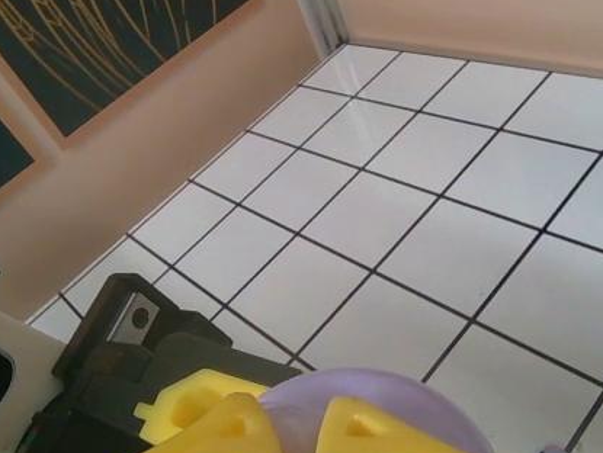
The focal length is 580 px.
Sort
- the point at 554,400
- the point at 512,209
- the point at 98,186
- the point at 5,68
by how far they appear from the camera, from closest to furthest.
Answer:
the point at 554,400 < the point at 512,209 < the point at 5,68 < the point at 98,186

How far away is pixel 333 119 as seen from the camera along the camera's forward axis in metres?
0.685

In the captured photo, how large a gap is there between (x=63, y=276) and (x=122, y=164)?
6.08 inches

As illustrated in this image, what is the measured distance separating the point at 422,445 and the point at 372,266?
0.432 metres

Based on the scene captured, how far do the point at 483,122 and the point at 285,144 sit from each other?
228 mm

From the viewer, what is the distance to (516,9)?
623 mm

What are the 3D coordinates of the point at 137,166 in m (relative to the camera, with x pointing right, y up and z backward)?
(-0.209, 0.077, -0.724)

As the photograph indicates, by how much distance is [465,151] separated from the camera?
564mm

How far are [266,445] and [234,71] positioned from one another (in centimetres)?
74.8

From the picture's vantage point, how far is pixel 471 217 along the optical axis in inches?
19.79

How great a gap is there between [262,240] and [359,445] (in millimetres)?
508

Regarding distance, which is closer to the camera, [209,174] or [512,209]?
[512,209]

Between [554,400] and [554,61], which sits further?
[554,61]

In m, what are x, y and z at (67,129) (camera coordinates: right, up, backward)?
(-0.272, 0.112, -0.658)

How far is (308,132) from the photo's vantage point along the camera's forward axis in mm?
687

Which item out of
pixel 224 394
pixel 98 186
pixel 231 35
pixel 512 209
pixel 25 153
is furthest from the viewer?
pixel 231 35

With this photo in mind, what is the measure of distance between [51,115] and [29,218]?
122 millimetres

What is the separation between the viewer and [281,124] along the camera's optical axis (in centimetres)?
72.3

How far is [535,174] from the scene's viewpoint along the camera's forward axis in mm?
510

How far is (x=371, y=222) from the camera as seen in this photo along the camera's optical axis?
0.541 m

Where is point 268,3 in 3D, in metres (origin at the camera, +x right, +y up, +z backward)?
(-0.046, 0.306, -0.784)

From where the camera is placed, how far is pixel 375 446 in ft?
0.244
